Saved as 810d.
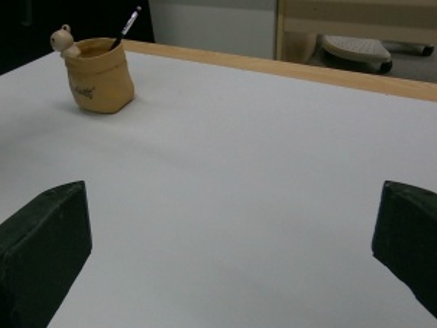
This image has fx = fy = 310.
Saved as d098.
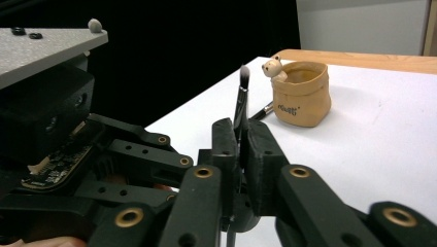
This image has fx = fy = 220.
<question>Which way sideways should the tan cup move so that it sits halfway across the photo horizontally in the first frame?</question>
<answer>right</answer>
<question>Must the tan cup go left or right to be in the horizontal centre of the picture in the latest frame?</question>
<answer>left</answer>
